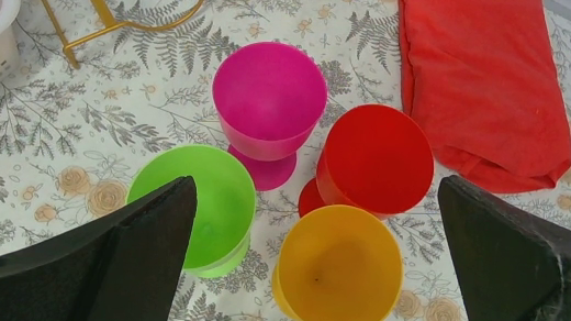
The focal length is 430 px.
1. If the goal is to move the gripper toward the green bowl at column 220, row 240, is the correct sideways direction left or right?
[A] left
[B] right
[A]
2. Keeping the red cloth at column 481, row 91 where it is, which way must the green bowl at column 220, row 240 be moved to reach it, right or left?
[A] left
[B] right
[B]
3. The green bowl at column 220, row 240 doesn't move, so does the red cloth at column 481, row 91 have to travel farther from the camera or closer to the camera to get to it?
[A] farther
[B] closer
[B]
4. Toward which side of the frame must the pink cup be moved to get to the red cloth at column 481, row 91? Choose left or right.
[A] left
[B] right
[B]
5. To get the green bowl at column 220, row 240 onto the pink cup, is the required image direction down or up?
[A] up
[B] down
[A]
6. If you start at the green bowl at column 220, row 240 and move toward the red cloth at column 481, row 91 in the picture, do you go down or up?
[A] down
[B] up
[B]
